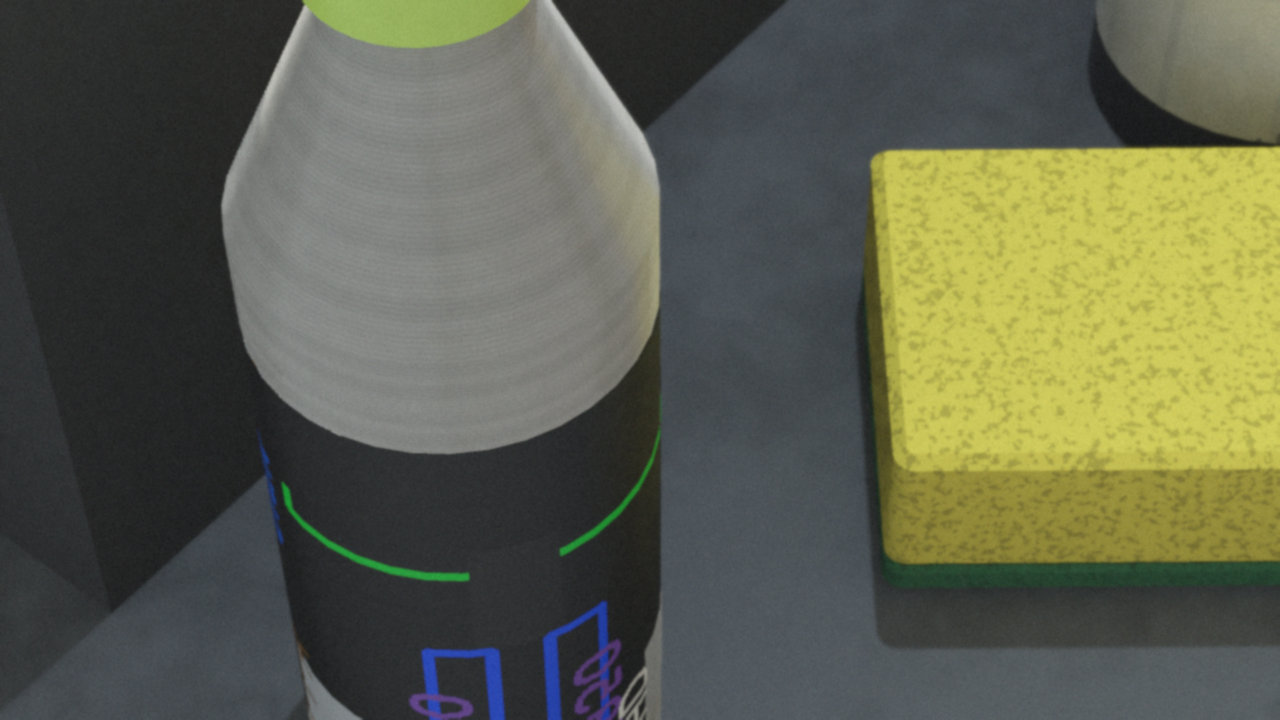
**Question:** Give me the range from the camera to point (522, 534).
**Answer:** Close to 0.376 m.

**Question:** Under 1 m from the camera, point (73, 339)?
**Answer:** Yes.

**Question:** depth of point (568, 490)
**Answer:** It's about 0.374 m away.

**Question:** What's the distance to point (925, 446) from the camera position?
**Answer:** 0.450 m, roughly.

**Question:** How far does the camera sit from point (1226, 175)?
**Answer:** I'd say 0.487 m.

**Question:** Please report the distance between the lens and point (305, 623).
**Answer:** Roughly 0.411 m from the viewpoint.

